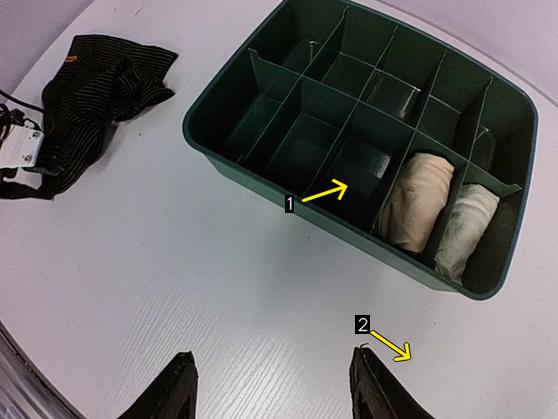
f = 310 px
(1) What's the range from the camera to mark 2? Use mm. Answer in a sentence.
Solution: Mark 2 has a depth from the camera of 271 mm.
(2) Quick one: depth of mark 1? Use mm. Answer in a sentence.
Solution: The distance between the lens and mark 1 is 317 mm.
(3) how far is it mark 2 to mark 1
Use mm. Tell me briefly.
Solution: Straight-line distance, mark 2 to mark 1: 189 mm.
